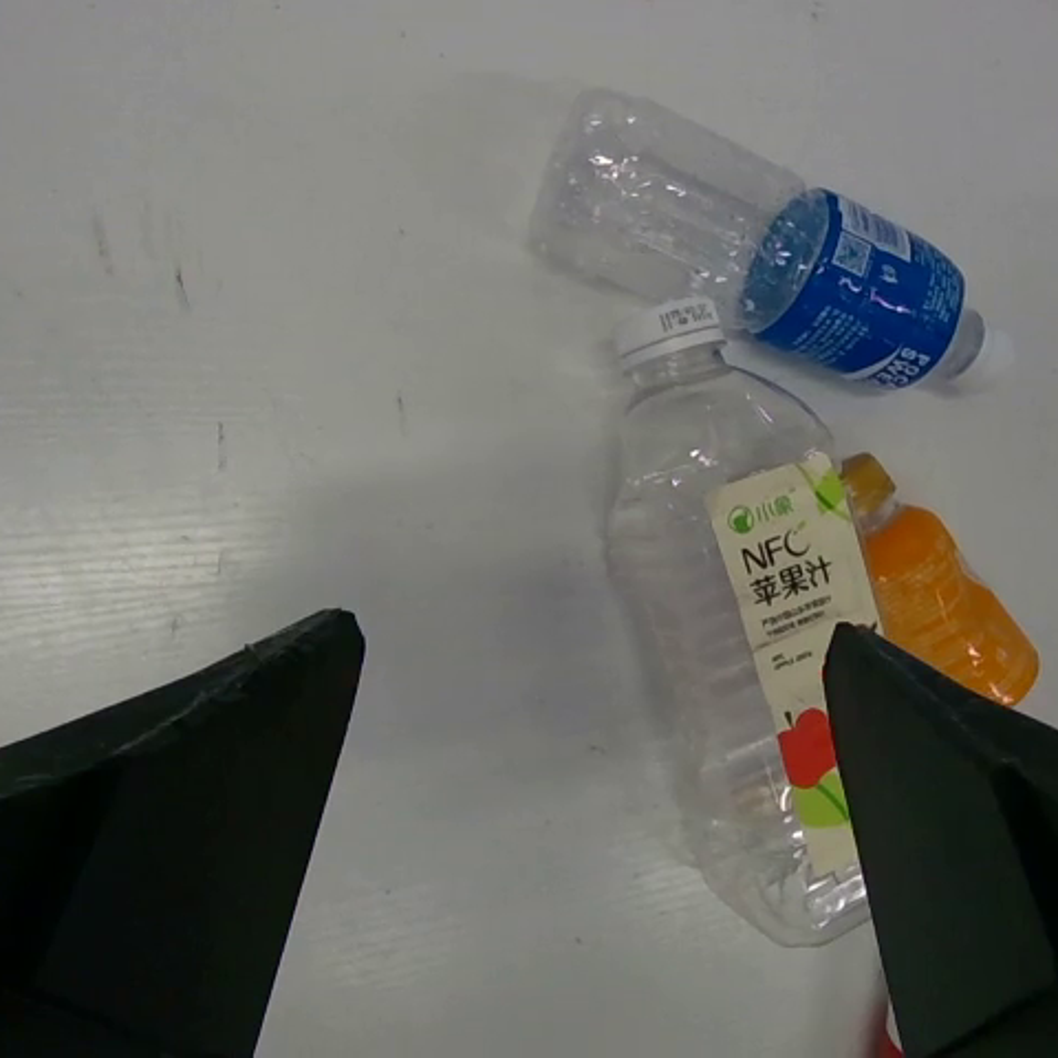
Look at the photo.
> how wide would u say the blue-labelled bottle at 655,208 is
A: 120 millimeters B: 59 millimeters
B
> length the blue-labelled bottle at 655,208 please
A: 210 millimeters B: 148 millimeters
A
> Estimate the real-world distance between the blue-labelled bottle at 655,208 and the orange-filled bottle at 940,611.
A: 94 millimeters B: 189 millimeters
B
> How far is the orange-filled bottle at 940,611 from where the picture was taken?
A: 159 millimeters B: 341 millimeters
B
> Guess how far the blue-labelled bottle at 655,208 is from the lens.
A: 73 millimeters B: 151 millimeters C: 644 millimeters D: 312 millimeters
D
